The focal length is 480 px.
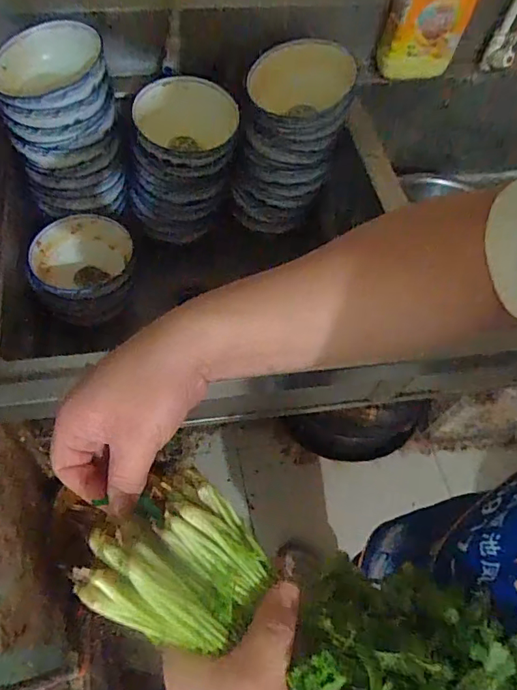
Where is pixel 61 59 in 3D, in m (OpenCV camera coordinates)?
(-0.349, -0.496, 0.855)

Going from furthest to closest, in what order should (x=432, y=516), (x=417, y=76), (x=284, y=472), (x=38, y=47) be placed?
(x=284, y=472) > (x=417, y=76) > (x=38, y=47) > (x=432, y=516)

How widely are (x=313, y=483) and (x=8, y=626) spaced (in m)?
0.853

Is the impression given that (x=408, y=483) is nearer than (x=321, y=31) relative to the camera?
No

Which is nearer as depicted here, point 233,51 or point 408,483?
point 233,51

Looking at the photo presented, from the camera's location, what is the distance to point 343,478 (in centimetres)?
138.2

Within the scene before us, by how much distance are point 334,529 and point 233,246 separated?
0.815 metres

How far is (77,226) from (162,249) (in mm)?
210

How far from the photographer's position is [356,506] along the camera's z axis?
1.357 metres

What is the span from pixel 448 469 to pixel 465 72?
0.995 m

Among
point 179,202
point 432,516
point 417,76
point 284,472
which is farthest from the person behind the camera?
point 284,472

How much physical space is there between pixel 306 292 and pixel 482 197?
0.471ft

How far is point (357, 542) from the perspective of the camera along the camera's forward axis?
131.3 cm

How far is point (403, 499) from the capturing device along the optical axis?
1.379 m

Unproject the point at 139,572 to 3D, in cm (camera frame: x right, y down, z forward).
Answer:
(-6.5, 12.4, 24.3)

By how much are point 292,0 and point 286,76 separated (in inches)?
5.11

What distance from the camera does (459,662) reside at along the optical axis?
10.79 inches

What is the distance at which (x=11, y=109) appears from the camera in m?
0.784

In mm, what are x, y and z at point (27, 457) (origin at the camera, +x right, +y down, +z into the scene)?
(-438, 213, 842)

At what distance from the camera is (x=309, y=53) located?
97.0cm

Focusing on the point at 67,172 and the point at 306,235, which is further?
the point at 306,235

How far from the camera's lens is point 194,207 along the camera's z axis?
1.028 meters

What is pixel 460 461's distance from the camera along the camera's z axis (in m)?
1.451
